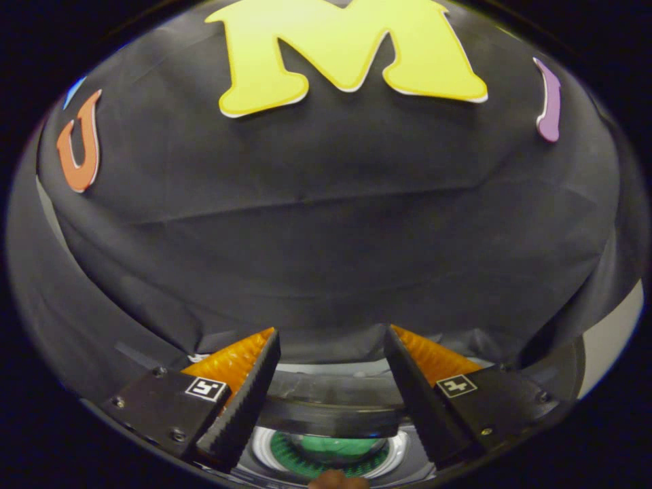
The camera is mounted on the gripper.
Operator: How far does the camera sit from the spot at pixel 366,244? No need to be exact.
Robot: 13 inches
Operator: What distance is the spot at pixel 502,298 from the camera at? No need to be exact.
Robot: 13 inches
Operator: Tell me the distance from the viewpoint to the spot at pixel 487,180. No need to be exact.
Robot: 10 inches
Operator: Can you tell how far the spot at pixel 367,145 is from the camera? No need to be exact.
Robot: 9 inches
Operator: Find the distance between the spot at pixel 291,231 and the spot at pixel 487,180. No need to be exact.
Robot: 12 inches
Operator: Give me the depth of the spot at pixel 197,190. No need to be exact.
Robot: 11 inches
